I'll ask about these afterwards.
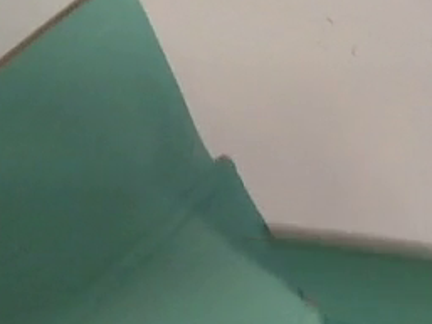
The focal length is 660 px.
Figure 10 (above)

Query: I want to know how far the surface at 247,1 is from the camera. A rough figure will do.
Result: 0.34 m
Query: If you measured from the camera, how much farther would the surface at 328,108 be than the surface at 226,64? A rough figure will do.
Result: 0.07 m
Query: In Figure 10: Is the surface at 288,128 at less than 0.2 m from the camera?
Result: no
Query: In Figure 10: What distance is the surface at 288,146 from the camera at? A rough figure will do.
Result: 0.34 m
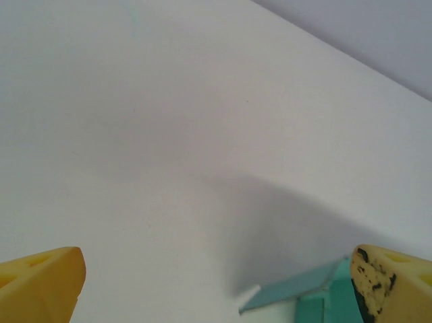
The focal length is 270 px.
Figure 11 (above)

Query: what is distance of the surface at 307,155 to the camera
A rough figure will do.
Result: 0.33 m
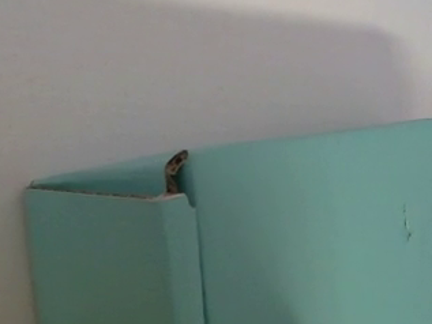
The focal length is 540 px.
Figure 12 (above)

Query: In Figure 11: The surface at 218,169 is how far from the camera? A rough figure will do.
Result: 0.27 m
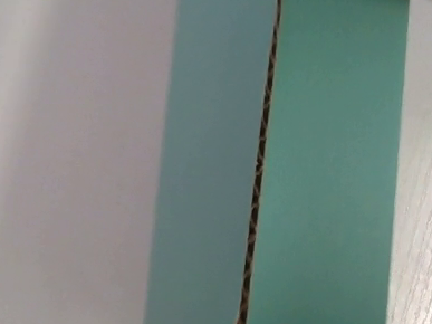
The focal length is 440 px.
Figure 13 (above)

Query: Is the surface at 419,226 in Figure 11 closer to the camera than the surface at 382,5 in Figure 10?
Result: yes
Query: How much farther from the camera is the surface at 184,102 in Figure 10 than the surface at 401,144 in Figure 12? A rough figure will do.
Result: 0.16 m
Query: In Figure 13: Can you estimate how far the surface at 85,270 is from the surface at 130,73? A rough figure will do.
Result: 0.09 m
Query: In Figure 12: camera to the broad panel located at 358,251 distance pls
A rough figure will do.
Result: 0.11 m
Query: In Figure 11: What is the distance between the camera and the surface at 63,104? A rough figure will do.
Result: 0.23 m
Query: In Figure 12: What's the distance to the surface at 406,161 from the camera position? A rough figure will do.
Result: 0.13 m
